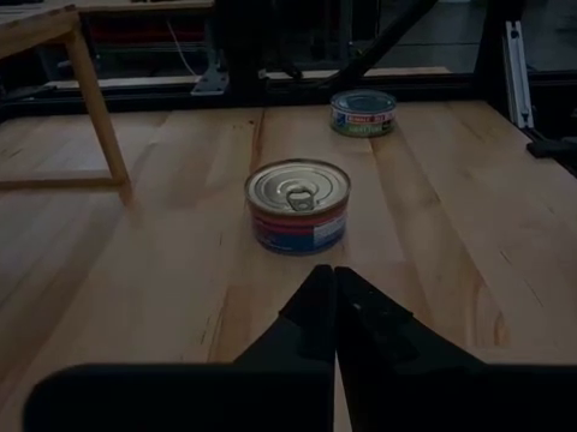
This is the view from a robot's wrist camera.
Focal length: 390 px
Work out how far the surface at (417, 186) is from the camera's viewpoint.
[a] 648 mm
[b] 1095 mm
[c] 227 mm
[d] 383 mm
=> d
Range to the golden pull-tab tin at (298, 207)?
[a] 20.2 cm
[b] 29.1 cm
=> b
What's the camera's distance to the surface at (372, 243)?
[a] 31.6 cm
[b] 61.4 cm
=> a
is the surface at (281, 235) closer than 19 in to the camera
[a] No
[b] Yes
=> b
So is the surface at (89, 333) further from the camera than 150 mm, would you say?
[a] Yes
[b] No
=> a
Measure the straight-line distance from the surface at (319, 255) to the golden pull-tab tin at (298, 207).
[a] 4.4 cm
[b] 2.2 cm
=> a
